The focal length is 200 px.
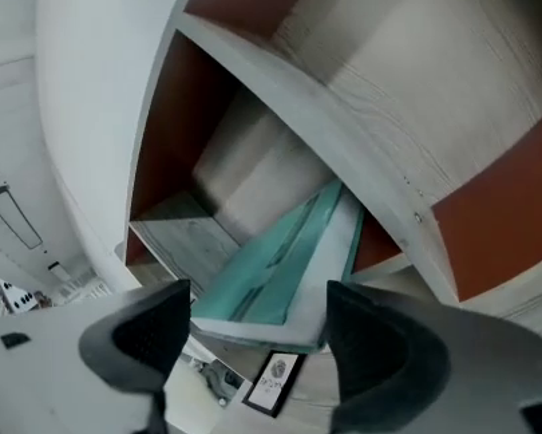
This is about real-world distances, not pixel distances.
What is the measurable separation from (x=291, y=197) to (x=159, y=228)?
0.226 meters

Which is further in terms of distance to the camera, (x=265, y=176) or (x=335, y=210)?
(x=265, y=176)

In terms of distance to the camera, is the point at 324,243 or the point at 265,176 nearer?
the point at 324,243

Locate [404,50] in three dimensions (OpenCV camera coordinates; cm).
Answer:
(13.0, -14.9, 13.2)

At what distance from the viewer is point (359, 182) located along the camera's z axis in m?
0.099

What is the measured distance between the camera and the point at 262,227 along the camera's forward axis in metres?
0.341

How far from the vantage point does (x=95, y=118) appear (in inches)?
16.63

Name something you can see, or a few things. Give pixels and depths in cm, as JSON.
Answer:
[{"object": "book", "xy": [281, 265], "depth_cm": 15.5}]

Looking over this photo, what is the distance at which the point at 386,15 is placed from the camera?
0.388 ft

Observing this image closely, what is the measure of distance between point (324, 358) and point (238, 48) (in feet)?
2.134

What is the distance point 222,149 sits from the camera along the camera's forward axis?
0.953ft

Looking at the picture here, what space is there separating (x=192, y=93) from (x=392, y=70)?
0.200m

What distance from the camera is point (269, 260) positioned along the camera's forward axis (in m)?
0.189

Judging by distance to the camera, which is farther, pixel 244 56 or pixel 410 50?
pixel 410 50

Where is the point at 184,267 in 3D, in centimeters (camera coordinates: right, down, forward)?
(-14.2, 8.6, 31.6)

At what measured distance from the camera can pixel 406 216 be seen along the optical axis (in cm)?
11.0

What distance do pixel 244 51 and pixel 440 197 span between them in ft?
0.797

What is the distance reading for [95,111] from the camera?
16.01 inches
